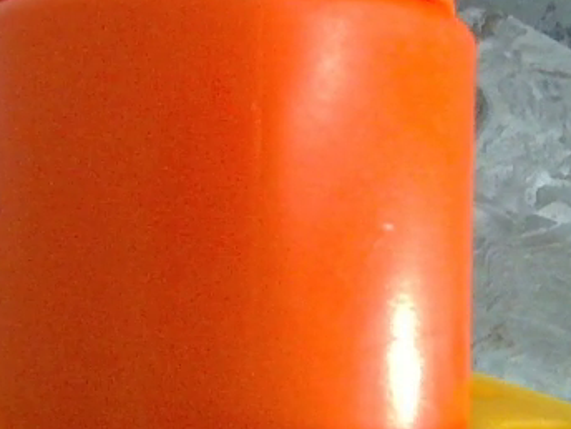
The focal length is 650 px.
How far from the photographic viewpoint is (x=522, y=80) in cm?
59.9

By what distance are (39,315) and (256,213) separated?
0.02 m

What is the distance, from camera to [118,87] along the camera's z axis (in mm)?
50

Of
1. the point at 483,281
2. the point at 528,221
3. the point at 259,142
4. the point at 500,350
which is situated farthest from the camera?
the point at 528,221

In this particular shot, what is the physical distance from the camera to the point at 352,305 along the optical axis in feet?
0.18

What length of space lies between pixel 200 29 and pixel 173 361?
0.03 m

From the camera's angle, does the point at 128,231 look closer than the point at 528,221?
Yes

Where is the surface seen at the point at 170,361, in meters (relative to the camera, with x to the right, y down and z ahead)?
(-0.009, 0.012, 0.053)

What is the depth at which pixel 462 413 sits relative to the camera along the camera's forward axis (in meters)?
0.07

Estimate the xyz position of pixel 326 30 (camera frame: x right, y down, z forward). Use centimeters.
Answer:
(0.3, -1.5, 5.2)

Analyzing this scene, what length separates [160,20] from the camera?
0.161ft

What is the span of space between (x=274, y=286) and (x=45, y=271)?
1.9cm

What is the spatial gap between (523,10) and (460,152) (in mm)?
750

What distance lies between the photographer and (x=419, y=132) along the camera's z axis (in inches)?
2.29

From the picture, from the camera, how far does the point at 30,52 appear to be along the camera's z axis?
5.2cm

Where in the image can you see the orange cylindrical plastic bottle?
[221, 251]

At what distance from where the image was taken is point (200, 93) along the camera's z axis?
0.164 feet

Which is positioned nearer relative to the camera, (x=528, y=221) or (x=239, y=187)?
(x=239, y=187)
